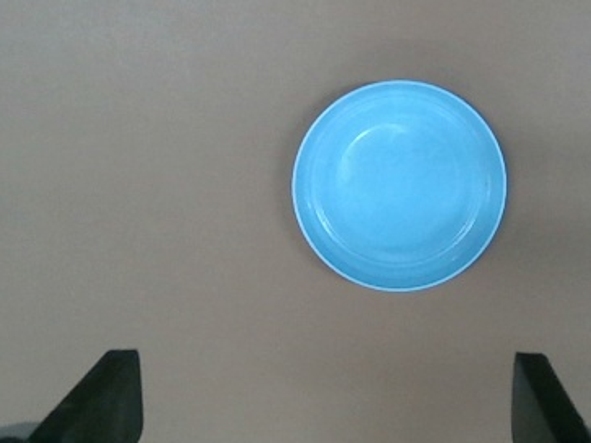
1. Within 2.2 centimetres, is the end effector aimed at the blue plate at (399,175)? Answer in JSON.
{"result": false}
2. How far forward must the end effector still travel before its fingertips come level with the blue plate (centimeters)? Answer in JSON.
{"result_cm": 44.5}
